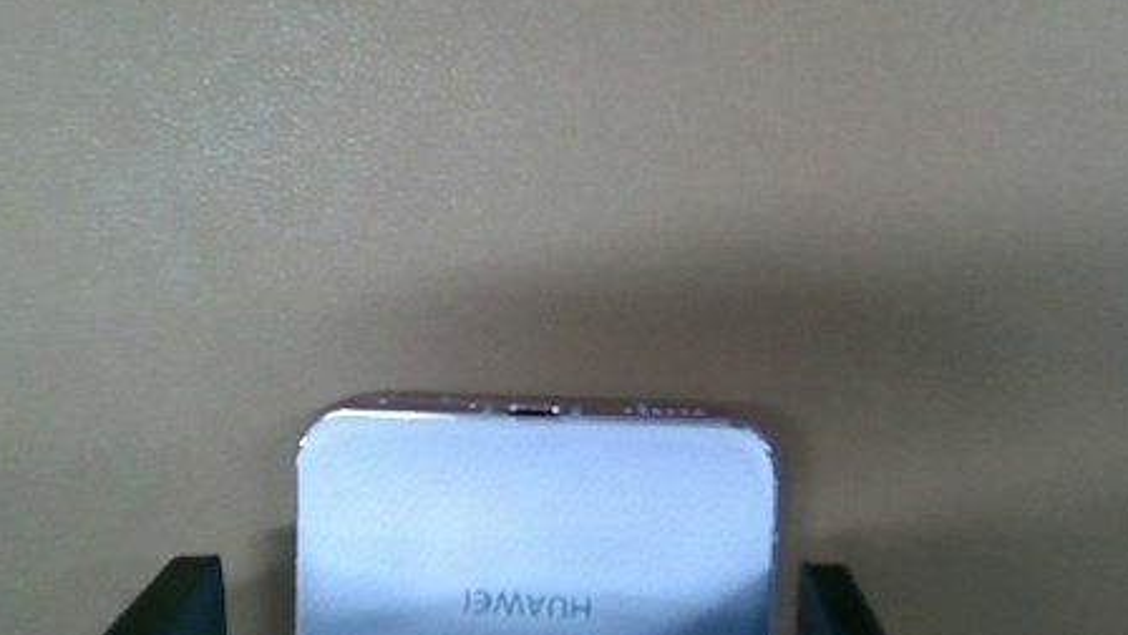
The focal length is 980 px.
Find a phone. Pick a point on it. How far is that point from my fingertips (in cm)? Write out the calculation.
Where the fingertips would meet: at (521, 588), depth ≈ 16.4 cm
Phone: at (537, 580), depth ≈ 15.2 cm
Forward = object depth - fingertip depth = 15.2 - 16.4 = -1.2 cm
Right of the fingertips ≈ 0.3 cm
Down from the fingertips ≈ -0.6 cm
Total distance = sqrt(forward^2 + right^2 + down^2) = sqrt((-1.2)^2 + 0.3^2 + (-0.6)^2) = 1.4 cm
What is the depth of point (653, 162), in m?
0.17
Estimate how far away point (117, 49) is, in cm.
16.9
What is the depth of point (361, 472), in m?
0.15
